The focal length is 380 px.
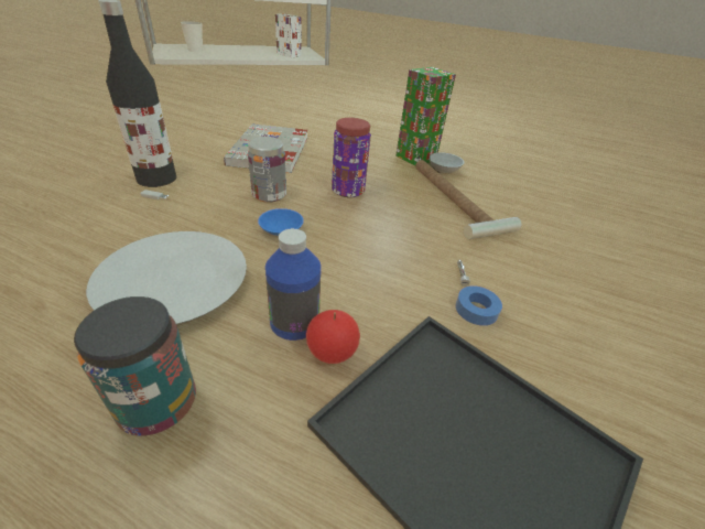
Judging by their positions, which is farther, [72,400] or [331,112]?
[331,112]

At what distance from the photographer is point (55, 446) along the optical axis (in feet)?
1.18

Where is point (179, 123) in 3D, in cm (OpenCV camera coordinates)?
(-46.7, -37.8, 102.1)

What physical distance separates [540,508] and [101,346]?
408 mm

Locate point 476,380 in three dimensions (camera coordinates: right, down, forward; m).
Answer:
(0.147, 0.138, 0.450)

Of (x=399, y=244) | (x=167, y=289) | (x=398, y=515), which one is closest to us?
(x=398, y=515)

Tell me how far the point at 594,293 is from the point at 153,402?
24.48 inches

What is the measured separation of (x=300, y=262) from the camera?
421 mm

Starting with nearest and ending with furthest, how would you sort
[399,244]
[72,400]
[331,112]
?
[72,400] < [399,244] < [331,112]

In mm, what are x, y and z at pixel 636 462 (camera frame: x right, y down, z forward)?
(283, 198, 379)

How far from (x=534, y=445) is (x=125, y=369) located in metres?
0.40

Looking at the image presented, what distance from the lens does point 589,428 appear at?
0.41 m

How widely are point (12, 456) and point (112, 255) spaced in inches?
11.08

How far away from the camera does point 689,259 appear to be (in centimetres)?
69.6

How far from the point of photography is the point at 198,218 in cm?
67.6

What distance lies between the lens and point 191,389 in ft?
1.27

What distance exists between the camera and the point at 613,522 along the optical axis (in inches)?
13.29

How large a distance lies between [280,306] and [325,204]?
0.35m

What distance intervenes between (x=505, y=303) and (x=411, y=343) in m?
0.17

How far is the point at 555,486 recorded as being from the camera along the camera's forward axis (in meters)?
0.36

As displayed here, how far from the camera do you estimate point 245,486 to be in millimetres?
345

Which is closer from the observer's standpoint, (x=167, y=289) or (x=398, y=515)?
(x=398, y=515)

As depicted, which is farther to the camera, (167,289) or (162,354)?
(167,289)
